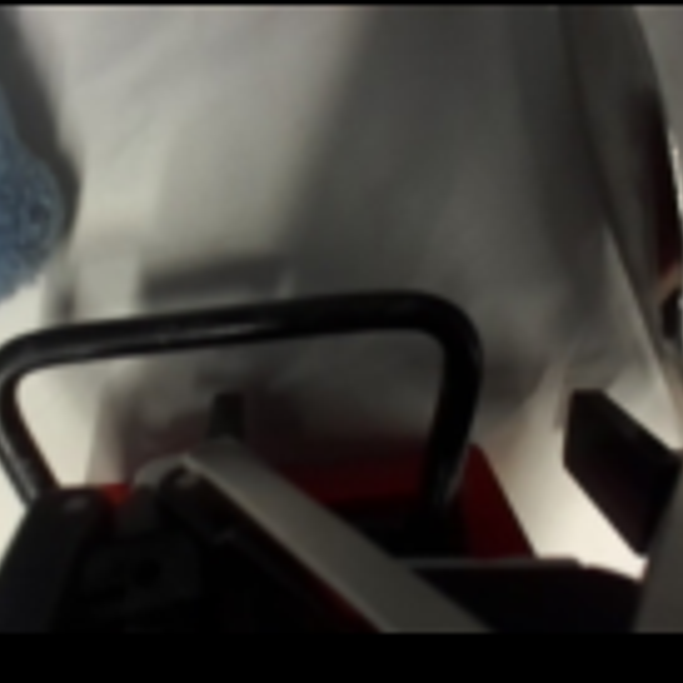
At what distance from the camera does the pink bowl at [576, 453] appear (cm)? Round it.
No pink bowl in view

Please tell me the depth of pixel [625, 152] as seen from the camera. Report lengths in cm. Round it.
13

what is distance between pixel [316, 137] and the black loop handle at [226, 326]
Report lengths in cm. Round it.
5

